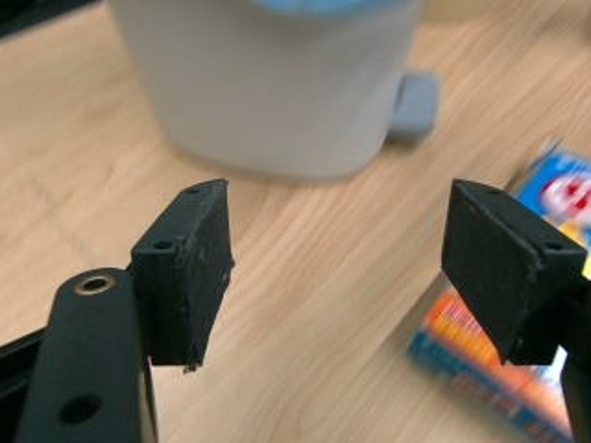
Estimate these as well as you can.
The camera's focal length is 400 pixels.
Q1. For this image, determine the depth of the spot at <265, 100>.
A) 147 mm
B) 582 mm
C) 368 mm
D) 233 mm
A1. D)

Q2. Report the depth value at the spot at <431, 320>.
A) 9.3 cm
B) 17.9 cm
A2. B)

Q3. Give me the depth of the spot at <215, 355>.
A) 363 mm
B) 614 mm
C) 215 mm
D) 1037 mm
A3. C)

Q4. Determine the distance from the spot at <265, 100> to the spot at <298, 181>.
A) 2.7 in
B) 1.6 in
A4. A)

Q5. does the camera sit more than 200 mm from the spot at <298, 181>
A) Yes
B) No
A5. A)

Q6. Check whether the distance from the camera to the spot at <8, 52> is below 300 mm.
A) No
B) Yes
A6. A)

